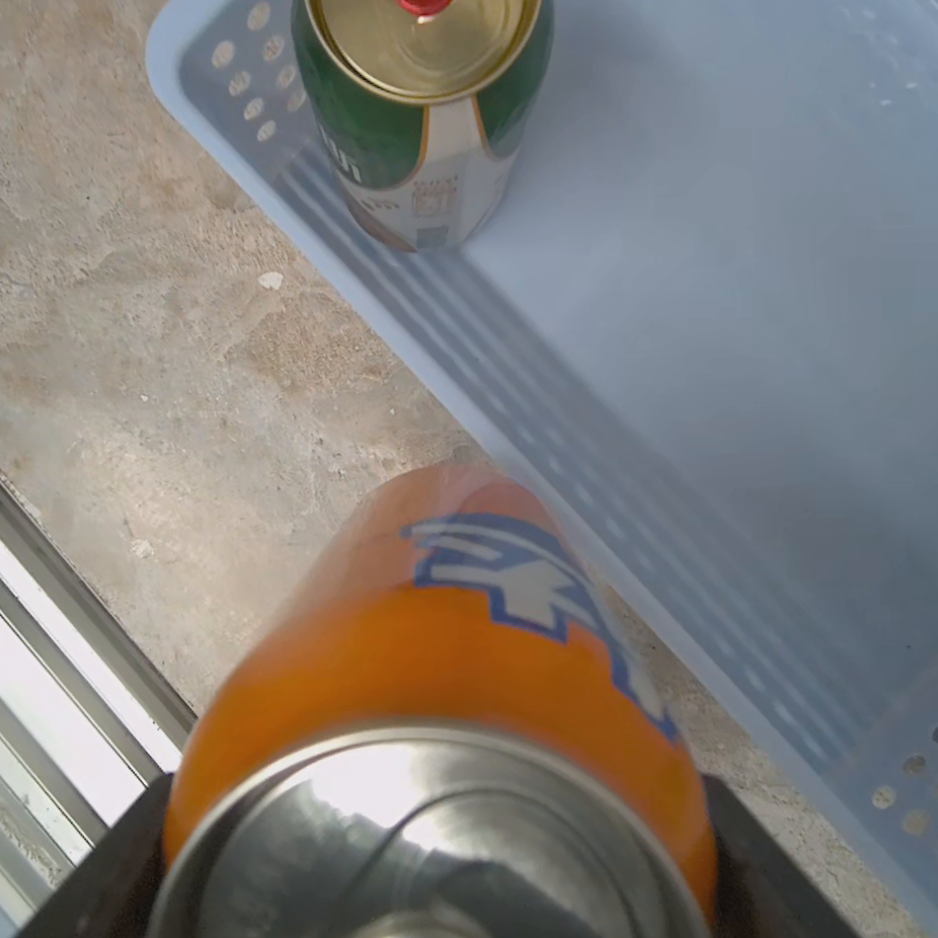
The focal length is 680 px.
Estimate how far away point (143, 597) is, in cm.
27.3
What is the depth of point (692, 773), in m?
0.079
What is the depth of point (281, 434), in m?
0.273
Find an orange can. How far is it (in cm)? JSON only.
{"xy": [436, 613], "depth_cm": 8.0}
